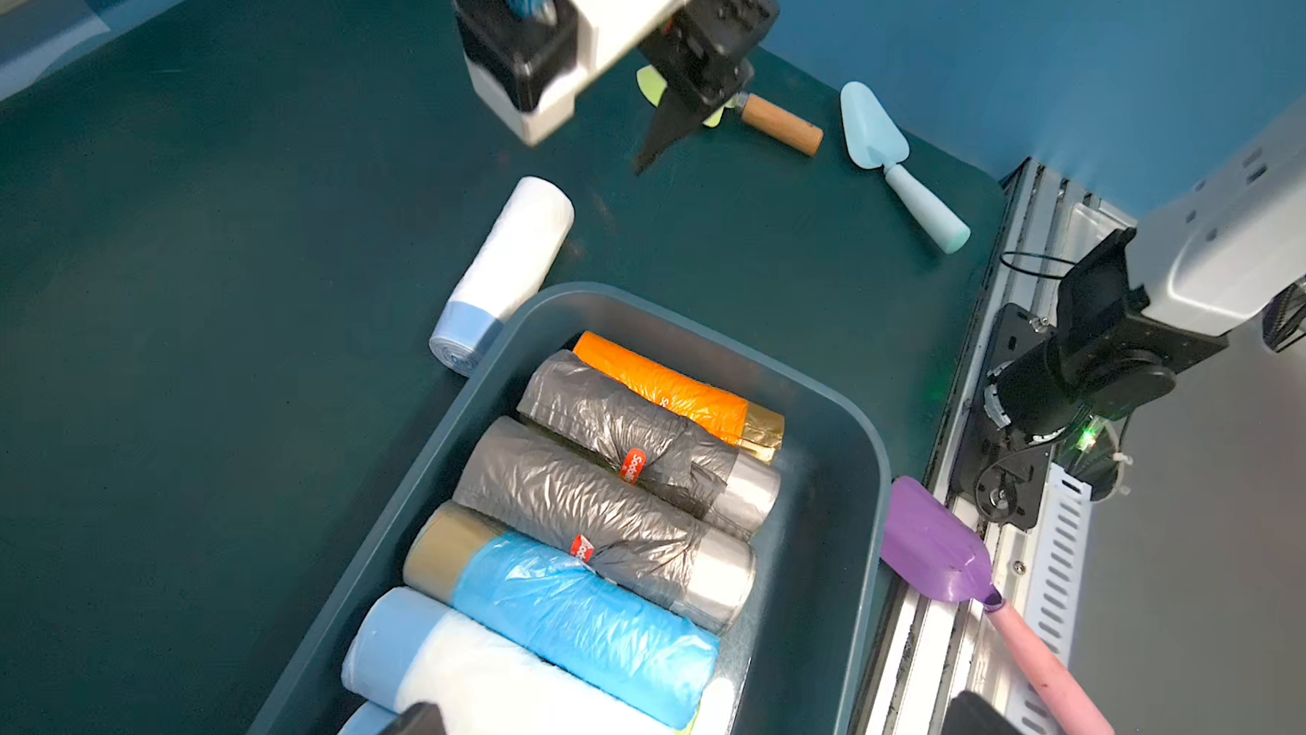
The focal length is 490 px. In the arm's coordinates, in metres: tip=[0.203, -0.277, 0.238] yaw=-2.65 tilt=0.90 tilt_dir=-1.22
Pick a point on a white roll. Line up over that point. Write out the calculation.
White roll: pixel (524, 715)
Going straight down, the gripper lands at: (631, 682)
Offset right in the image ≈ -0.047 m
Offset up in the image ≈ -0.011 m
Image right, in the arm's axes = (cos(yaw), sin(yaw)) = (cos(-2.65), sin(-2.65)) = (-0.882, -0.472)
Image up, in the arm's axes = (-sin(yaw), cos(yaw)) = (0.472, -0.882)
Move = offset right × image right + offset up × image up = -0.047 × (-0.882, -0.472) + (-0.011) × (0.472, -0.882) = (0.036, 0.032) m
New position = tip + move = (0.203, -0.277) + (0.036, 0.032) = (0.239, -0.245) m
Distance to move = √(0.036² + 0.032²) = 0.048 m
Lined up to begin with (within 0.02 m)? 0.048 ≥ 0.02, so no
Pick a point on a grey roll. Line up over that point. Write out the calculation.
Grey roll: pixel (685, 467)
Going straight down, the gripper lands at: (631, 682)
Offset right in the image ≈ 0.024 m
Offset up in the image ≈ 0.098 m
Image right, in the arm's axes = (cos(yaw), sin(yaw)) = (cos(-2.65), sin(-2.65)) = (-0.882, -0.472)
Image up, in the arm's axes = (-sin(yaw), cos(yaw)) = (0.472, -0.882)
Move = offset right × image right + offset up × image up = 0.024 × (-0.882, -0.472) + 0.098 × (0.472, -0.882) = (0.025, -0.098) m
New position = tip + move = (0.203, -0.277) + (0.025, -0.098) = (0.228, -0.375) m
Distance to move = √(0.025² + (-0.098)²) = 0.101 m
Lined up to begin with (within 0.02 m)? 0.101 ≥ 0.02, so no
